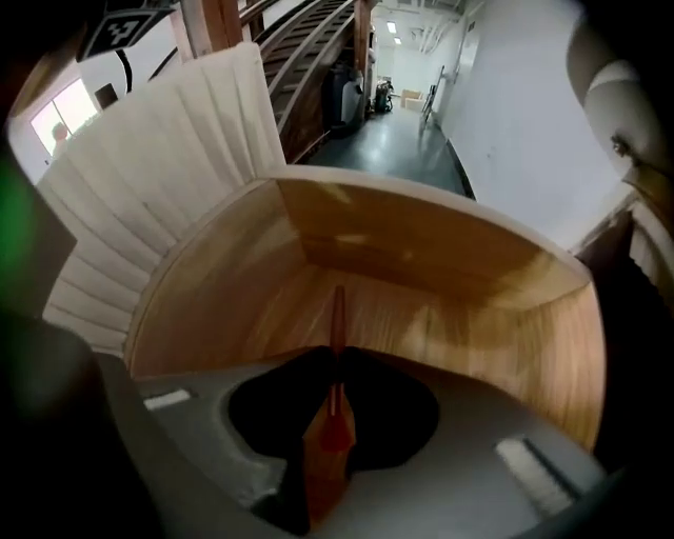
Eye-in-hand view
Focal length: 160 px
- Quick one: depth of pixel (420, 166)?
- 4.2 feet
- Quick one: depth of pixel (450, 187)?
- 3.9 feet
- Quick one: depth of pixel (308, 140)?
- 3.5 feet
